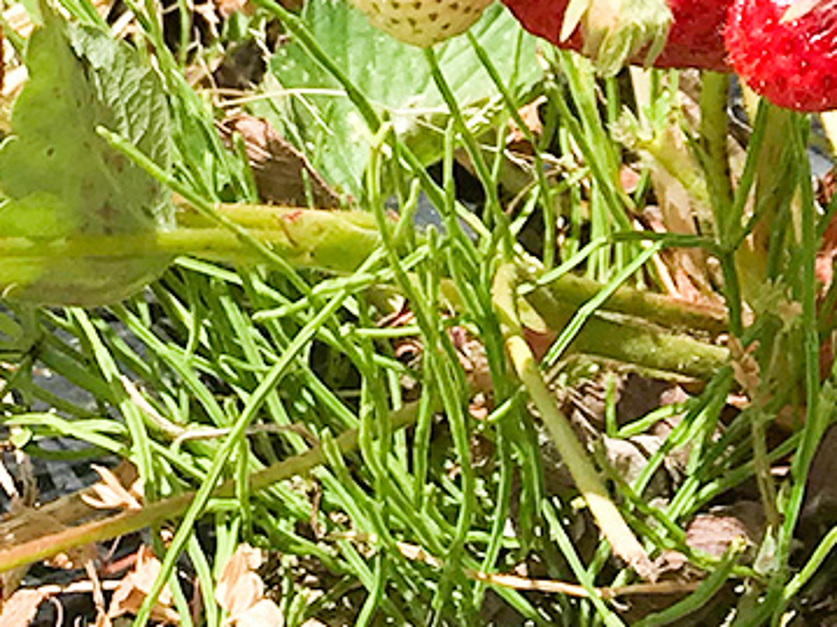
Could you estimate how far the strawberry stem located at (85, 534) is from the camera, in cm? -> 40.5 centimeters
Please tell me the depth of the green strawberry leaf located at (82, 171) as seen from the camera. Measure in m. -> 0.380 meters
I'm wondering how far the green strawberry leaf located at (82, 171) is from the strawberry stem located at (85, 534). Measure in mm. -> 57 millimeters
